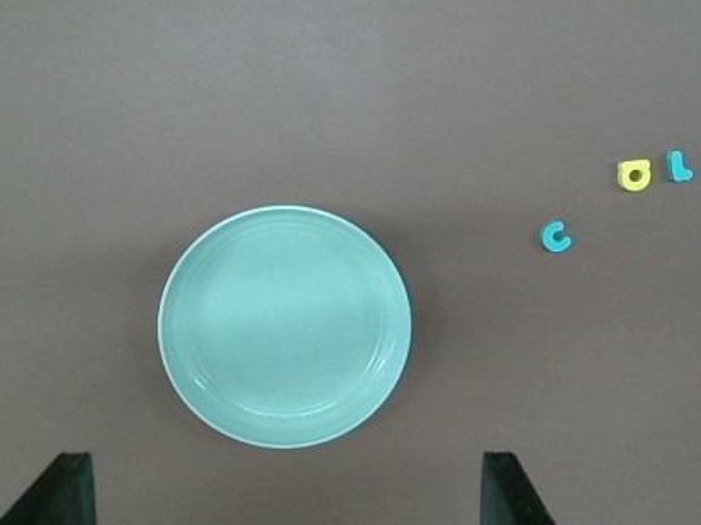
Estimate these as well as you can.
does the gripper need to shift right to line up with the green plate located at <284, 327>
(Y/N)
N
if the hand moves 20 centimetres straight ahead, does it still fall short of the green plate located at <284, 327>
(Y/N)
Y
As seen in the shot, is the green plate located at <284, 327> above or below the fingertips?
above
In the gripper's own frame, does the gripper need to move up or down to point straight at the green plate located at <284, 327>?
down
